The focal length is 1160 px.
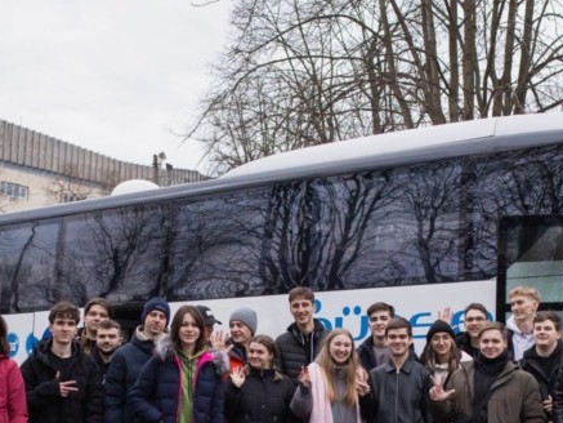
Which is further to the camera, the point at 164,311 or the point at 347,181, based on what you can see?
the point at 347,181

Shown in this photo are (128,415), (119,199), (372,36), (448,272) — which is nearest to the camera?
(128,415)

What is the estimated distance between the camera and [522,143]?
33.2 feet

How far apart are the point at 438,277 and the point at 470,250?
376 millimetres

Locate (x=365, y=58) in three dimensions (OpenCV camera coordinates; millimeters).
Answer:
(1424, -2588, 19820)

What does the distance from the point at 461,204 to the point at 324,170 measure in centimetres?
170

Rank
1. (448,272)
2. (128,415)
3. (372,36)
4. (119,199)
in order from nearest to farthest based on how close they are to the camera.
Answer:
(128,415), (448,272), (119,199), (372,36)

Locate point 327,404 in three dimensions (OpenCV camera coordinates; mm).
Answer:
(318, 1325, 7922)

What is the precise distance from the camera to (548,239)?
31.4 feet

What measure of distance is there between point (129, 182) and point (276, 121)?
18.5ft

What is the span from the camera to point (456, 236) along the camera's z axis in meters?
10.2

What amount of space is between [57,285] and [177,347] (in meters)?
6.26

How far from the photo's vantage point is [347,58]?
19956 mm

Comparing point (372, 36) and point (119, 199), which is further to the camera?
point (372, 36)

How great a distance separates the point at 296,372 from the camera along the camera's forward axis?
8.76 meters

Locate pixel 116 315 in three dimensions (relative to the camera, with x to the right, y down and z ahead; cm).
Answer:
(-182, 115, 1286)

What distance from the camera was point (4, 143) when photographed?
6962cm

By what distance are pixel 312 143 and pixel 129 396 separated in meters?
13.0

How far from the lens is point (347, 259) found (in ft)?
35.9

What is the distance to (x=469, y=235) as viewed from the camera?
1013cm

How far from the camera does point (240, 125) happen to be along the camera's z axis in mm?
20100

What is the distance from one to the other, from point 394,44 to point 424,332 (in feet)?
36.8

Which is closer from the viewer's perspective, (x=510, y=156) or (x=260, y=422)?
(x=260, y=422)
